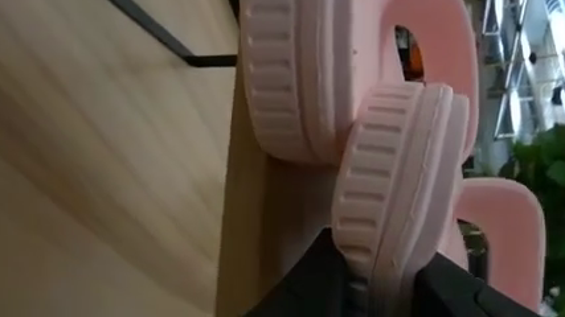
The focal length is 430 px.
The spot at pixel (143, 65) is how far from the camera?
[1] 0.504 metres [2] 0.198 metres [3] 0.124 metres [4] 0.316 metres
[4]
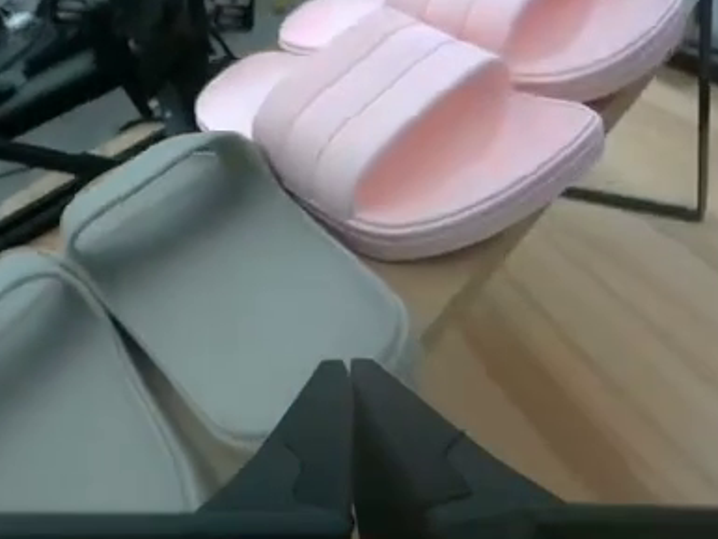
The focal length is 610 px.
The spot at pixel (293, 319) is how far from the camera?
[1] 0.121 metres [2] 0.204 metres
[2]
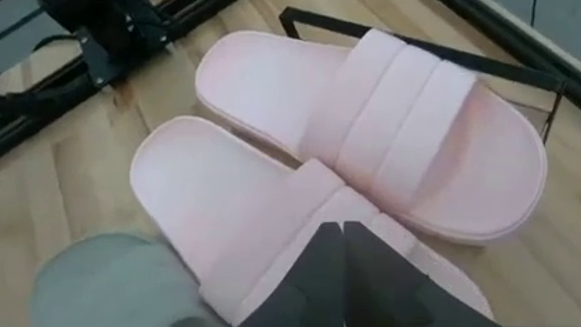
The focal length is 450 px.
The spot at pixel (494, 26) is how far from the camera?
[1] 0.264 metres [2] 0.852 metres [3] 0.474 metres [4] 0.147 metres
[3]
